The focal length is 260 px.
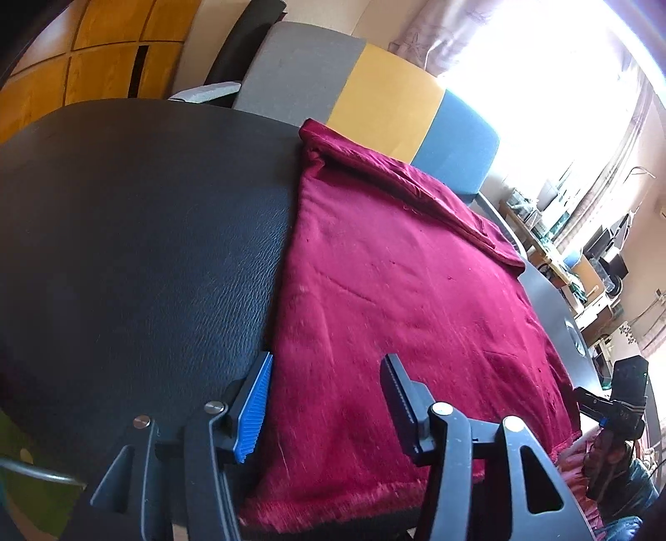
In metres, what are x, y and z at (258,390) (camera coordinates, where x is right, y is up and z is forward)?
(-0.027, -0.040, 0.093)

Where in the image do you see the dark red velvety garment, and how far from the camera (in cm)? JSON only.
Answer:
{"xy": [396, 292], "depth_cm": 19.5}

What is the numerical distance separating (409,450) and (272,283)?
130 millimetres

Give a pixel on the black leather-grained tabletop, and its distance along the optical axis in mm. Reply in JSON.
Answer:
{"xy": [146, 232], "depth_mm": 147}

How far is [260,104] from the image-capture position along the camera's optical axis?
31.35 inches

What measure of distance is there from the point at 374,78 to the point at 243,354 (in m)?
1.073

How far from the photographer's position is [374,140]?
893 mm

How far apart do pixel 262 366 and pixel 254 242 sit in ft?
0.353

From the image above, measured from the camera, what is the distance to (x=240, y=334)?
135mm

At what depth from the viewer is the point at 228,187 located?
0.216m

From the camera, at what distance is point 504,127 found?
0.972 meters

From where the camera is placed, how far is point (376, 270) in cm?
20.3

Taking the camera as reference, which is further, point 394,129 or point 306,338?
point 394,129

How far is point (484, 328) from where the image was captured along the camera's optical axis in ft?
0.709

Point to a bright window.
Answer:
[541, 74]

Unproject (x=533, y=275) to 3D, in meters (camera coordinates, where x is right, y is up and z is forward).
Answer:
(0.581, 0.039, 0.553)

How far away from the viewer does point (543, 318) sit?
1.286 feet

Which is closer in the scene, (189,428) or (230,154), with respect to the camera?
(189,428)

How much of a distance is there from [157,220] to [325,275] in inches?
5.34

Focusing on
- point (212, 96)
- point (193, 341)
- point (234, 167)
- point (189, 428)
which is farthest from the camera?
point (212, 96)
